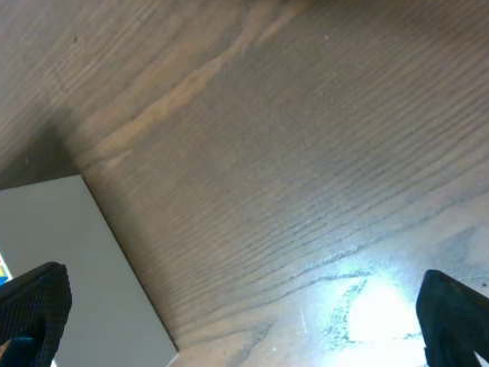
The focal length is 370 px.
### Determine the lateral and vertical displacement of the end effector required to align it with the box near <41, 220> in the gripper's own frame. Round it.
The gripper should go 6 in to the left and 3 in down.

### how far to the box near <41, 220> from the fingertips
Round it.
The gap is 9 in.

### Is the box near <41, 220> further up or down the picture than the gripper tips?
The box near <41, 220> is further up in the picture.

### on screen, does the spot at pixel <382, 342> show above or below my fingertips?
In the photo, the spot at pixel <382, 342> is below the fingertips.

